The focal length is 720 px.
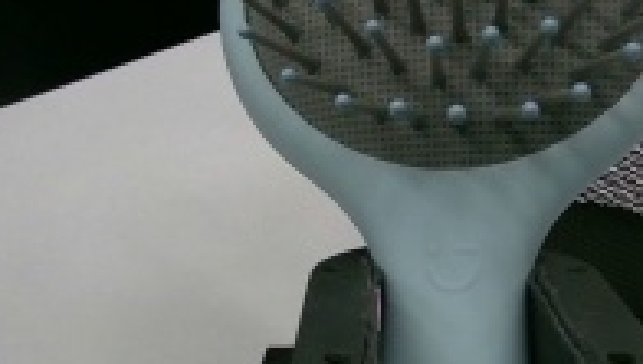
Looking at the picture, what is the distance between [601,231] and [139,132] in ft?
0.998

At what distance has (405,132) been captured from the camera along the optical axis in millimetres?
89

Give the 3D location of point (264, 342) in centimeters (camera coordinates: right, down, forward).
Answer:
(-2.2, 6.3, 27.6)

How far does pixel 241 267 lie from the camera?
321 millimetres

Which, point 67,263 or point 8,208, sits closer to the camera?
point 67,263

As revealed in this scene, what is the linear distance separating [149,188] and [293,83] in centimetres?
31.5

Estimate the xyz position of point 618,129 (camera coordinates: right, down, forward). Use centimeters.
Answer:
(3.9, -0.7, 9.2)

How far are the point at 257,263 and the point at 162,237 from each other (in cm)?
5.6

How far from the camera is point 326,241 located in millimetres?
330

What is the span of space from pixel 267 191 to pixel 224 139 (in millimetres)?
72

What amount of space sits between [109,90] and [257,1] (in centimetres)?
45.2

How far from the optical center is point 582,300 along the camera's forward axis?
0.274 ft

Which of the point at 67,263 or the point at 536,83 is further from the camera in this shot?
the point at 67,263

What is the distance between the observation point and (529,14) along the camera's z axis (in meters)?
0.092

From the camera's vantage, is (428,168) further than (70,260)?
No

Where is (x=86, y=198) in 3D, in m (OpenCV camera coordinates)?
(-0.123, 0.010, 0.393)

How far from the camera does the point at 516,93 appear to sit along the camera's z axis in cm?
9.1

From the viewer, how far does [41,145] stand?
1.495 ft

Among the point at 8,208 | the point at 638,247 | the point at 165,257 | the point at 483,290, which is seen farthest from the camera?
the point at 8,208

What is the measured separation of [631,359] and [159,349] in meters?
0.236

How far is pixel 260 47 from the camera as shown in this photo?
0.095 metres

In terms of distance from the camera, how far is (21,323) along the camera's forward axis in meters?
0.307

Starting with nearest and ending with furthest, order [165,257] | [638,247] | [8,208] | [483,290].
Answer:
[483,290] → [638,247] → [165,257] → [8,208]
